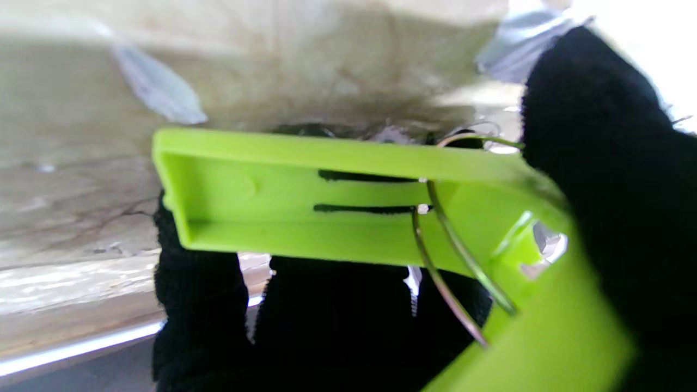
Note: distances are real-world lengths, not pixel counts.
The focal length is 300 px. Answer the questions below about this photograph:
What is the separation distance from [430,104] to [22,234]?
116 millimetres

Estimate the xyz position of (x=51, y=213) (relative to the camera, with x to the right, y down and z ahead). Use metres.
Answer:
(-0.075, 0.005, 0.074)

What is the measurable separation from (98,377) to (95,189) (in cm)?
43.1

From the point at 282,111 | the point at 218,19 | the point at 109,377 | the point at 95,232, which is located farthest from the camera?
the point at 109,377

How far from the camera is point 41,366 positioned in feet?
1.10

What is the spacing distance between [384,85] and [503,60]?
0.092ft

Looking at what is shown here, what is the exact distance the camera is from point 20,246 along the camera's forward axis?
8.6 centimetres

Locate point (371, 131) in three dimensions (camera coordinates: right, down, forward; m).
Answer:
(0.006, -0.017, 0.079)

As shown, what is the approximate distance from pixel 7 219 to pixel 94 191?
23mm

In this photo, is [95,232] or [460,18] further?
[95,232]

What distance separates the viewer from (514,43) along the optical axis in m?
0.06

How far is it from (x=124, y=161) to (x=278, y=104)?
36mm

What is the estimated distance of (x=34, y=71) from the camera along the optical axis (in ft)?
0.13

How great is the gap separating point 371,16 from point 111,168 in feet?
0.20

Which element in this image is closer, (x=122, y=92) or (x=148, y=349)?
(x=122, y=92)

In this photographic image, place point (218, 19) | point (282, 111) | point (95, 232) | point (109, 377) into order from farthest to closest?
point (109, 377) → point (95, 232) → point (282, 111) → point (218, 19)

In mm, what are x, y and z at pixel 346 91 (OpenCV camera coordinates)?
(0, -21, 61)

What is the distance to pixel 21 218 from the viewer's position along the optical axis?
2.85 inches

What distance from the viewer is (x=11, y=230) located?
0.08m

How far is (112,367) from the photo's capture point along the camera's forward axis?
0.36 meters

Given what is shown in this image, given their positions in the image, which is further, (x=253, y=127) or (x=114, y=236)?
(x=114, y=236)

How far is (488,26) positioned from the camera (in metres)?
0.06

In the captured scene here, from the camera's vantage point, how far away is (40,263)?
0.337 ft
